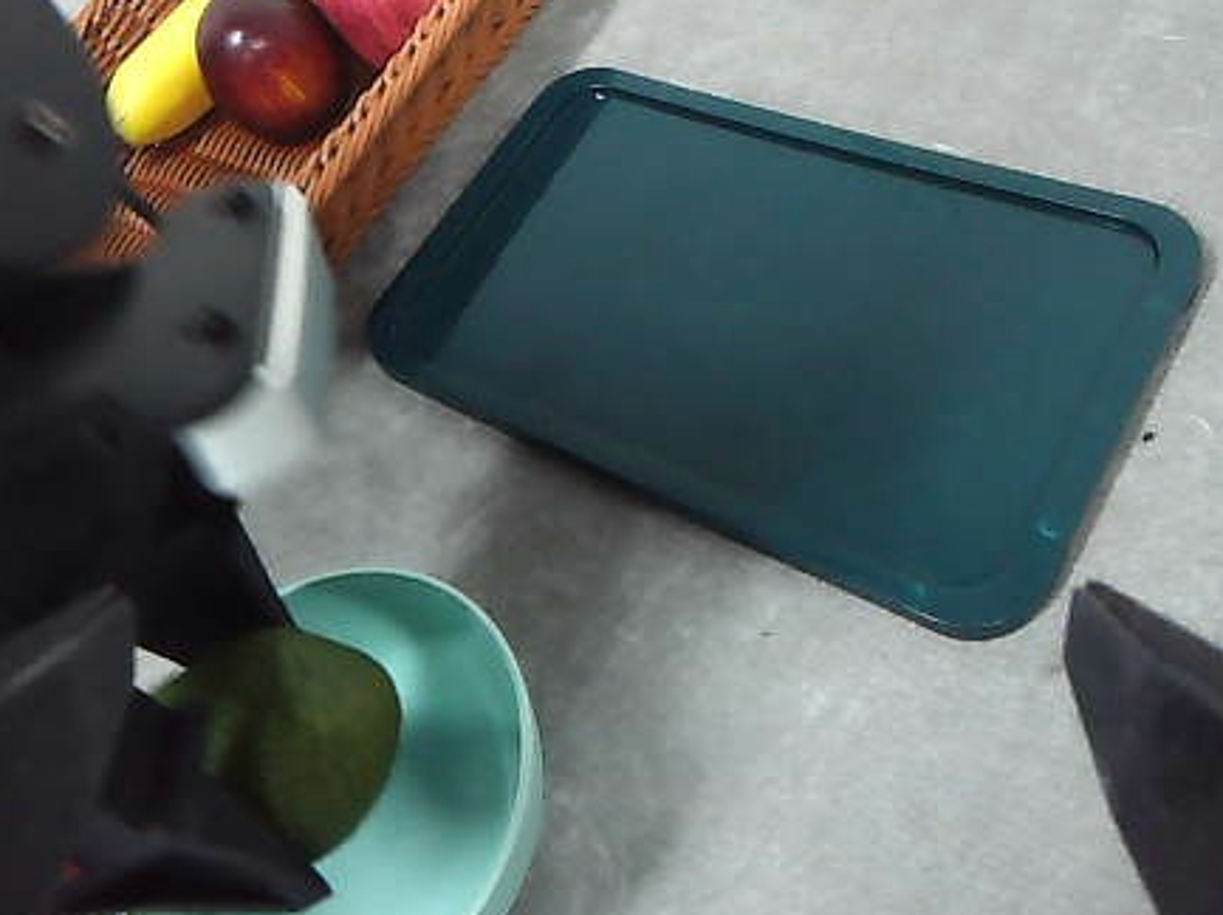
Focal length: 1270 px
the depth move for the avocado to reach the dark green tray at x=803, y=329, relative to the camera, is farther
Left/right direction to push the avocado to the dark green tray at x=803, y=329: right.
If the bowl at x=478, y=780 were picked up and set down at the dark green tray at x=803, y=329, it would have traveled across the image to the right.
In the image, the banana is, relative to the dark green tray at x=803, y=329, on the left.
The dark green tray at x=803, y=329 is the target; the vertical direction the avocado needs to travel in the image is up.
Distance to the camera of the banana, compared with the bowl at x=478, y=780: farther.
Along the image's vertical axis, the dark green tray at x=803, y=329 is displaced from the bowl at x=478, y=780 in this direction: up.
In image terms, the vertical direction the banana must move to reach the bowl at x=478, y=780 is down.
